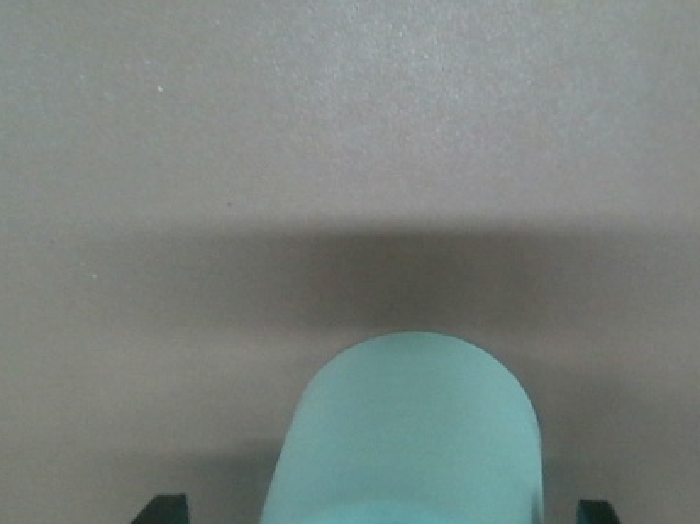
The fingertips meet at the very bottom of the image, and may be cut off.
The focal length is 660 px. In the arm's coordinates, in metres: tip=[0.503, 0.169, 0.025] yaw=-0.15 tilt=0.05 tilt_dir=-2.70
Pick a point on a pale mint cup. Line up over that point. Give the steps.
Pale mint cup: pixel (404, 496)
Spot straight below the gripper: (389, 516)
Offset right in the picture ≈ 0.007 m
Offset up in the picture ≈ 0.027 m
Picture right, in the arm's axes = (cos(yaw), sin(yaw)) = (cos(-0.15), sin(-0.15)) = (0.989, -0.149)
Picture up, in the arm's axes = (-sin(yaw), cos(yaw)) = (0.149, 0.989)
Move = offset right · picture right + offset up · picture up = 0.007 · (0.989, -0.149) + 0.027 · (0.149, 0.989) = (0.011, 0.026) m
Target = tip + move = (0.503, 0.169) + (0.011, 0.026) = (0.514, 0.195) m
Length of the move = √(0.011² + 0.026²) = 0.028 m
Lined up to begin with (within 0.02 m)? 0.028 ≥ 0.02, so no
